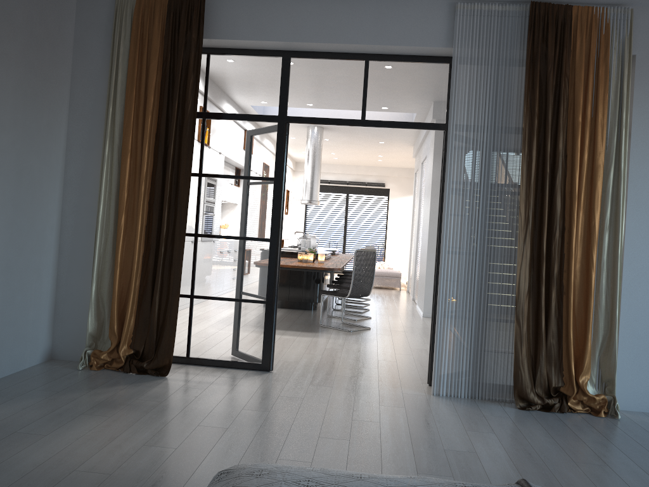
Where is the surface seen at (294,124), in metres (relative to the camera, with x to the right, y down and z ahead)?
(-0.61, -2.10, 11.34)

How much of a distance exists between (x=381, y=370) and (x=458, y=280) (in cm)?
123

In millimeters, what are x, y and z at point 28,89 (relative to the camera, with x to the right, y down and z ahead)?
(-2173, -1026, 4129)

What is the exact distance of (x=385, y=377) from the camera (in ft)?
15.6

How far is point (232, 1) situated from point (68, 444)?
3.44 m

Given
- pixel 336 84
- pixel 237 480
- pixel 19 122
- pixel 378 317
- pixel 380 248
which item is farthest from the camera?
pixel 380 248

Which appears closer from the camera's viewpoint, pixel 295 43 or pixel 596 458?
pixel 596 458

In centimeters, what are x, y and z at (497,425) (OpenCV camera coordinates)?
(114, 129, 369)

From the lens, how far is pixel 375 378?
186 inches

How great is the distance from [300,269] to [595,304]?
3309mm

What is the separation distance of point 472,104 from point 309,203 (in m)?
7.19

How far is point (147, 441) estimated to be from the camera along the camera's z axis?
3041mm

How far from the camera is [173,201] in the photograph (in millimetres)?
4477

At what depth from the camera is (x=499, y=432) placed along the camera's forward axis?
3555mm

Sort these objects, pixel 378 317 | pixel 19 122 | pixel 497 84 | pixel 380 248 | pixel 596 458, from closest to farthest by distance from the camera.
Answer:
pixel 596 458 < pixel 19 122 < pixel 497 84 < pixel 378 317 < pixel 380 248

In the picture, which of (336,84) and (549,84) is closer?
(549,84)

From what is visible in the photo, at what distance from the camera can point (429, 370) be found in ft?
15.1

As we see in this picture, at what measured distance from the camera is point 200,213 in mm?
4785

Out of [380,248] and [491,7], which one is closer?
[491,7]

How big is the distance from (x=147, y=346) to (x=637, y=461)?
11.2ft

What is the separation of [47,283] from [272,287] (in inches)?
71.0

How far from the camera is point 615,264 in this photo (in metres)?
4.16

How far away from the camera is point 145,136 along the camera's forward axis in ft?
14.7
